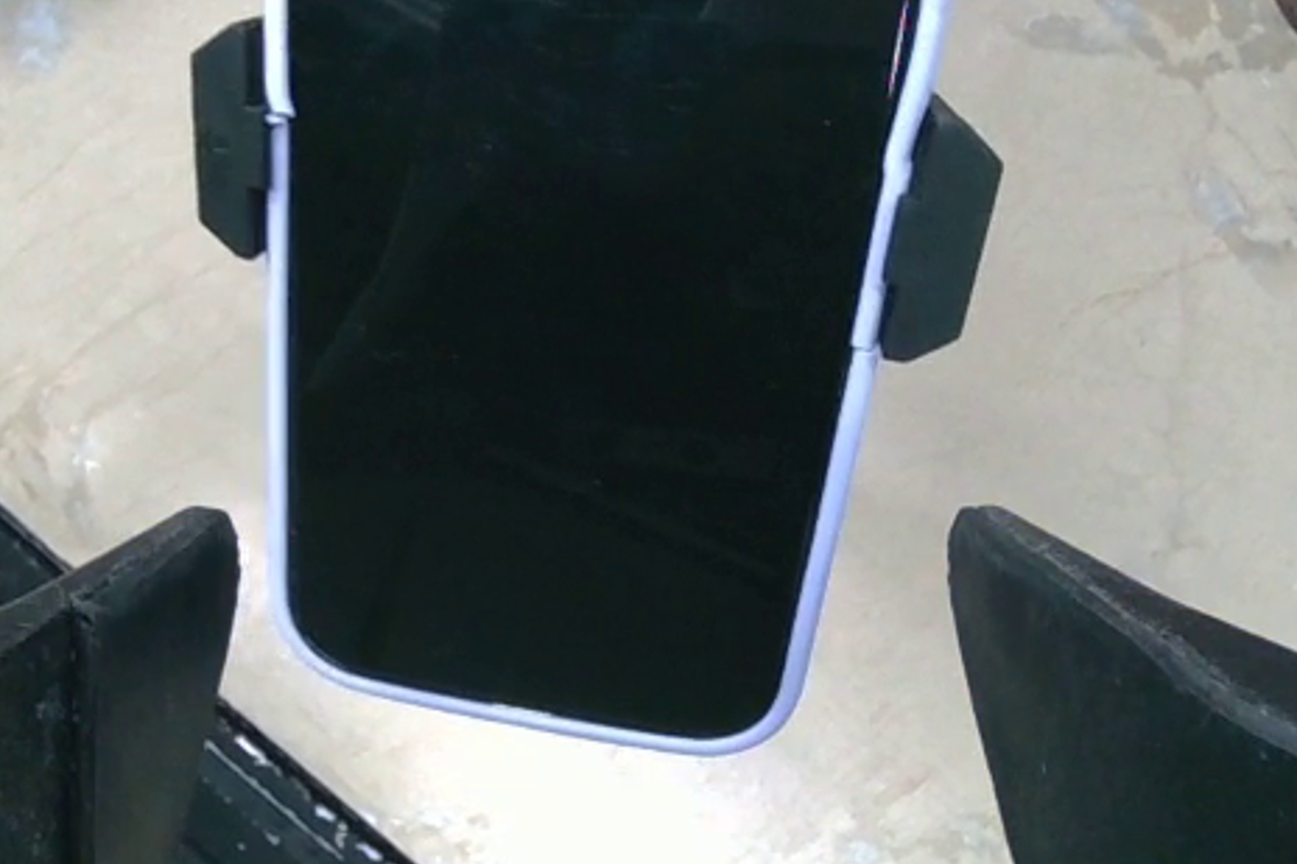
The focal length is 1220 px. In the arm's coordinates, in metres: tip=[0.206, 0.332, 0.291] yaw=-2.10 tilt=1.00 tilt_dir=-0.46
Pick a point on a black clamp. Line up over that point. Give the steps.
Black clamp: pixel (954, 169)
Spot straight below the gripper: (598, 529)
Offset right in the picture ≈ 0.041 m
Offset up in the picture ≈ 0.039 m
Picture right, in the arm's axes = (cos(yaw), sin(yaw)) = (cos(-2.10), sin(-2.10)) = (-0.505, -0.863)
Picture up, in the arm's axes = (-sin(yaw), cos(yaw)) = (0.863, -0.505)
Move = offset right × picture right + offset up × picture up = 0.041 × (-0.505, -0.863) + 0.039 × (0.863, -0.505) = (0.013, -0.055) m
Goal = tip + move = (0.206, 0.332) + (0.013, -0.055) = (0.219, 0.277) m
Length of the move = √(0.013² + (-0.055)²) = 0.057 m
Lined up to begin with (within 0.02 m)? 0.057 ≥ 0.02, so no
